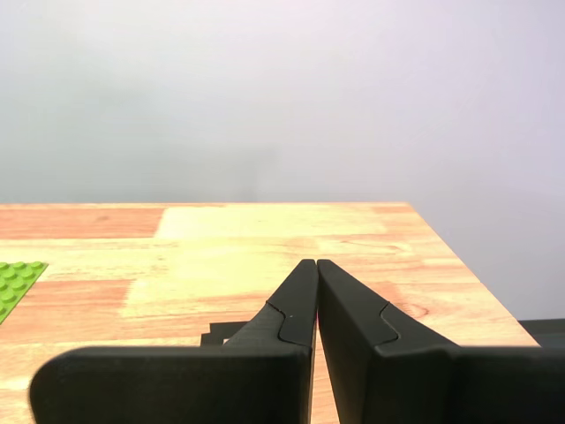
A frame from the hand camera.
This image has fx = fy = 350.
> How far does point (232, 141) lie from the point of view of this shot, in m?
1.004 m
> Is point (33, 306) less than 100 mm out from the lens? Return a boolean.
False
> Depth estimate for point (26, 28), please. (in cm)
82.5 cm
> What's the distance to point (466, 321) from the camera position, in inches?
12.9 in
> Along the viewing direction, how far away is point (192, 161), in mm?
1020 mm
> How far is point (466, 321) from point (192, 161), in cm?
86.4 cm
